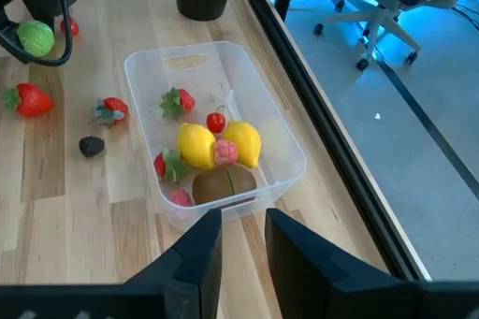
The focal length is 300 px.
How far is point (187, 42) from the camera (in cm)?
47.0
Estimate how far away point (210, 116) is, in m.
0.364
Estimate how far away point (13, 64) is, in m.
0.403
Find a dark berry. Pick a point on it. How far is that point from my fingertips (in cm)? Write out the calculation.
Where the fingertips would meet: pixel (247, 222), depth: about 10.9 cm
Dark berry: pixel (92, 144), depth: about 33.6 cm
Ahead = object depth - fingertip depth = 33.6 - 10.9 = 22.7 cm
Right of the fingertips: about -15.0 cm
Down from the fingertips: about -4.7 cm
Total distance = sqrt(ahead^2 + right^2 + down^2) = sqrt(22.7^2 + (-15.0)^2 + (-4.7)^2) = 27.6 cm
